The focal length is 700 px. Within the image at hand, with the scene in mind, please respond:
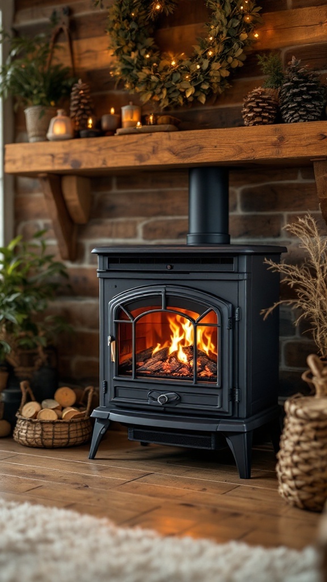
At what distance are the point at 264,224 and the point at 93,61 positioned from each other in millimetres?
1280

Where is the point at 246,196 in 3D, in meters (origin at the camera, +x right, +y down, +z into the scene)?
(0.40, -0.46, 3.36)

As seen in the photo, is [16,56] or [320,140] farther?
[16,56]

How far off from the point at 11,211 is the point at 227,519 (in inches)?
92.1

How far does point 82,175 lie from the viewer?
11.9 ft

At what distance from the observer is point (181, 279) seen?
294 cm

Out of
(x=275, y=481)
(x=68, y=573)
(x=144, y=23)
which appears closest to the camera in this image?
(x=68, y=573)

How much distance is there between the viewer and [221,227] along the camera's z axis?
3.16 m

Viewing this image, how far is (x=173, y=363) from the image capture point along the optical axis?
9.91 ft

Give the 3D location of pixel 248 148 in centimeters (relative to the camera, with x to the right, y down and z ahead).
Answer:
(37, -61, 300)

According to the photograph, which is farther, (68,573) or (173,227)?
(173,227)

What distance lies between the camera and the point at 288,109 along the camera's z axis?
296cm

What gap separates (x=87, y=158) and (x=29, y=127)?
483mm

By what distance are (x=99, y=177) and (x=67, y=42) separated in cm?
73

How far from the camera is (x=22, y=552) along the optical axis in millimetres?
1998

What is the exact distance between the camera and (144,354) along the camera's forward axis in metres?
3.08

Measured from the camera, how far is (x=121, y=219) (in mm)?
3676

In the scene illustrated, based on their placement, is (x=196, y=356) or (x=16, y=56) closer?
(x=196, y=356)

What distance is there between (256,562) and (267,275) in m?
1.41

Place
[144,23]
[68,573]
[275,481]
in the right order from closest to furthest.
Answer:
1. [68,573]
2. [275,481]
3. [144,23]

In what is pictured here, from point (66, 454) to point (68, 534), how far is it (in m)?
1.09

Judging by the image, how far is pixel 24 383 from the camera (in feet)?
11.5

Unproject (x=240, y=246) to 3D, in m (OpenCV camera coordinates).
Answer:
(0.31, -0.18, 2.84)
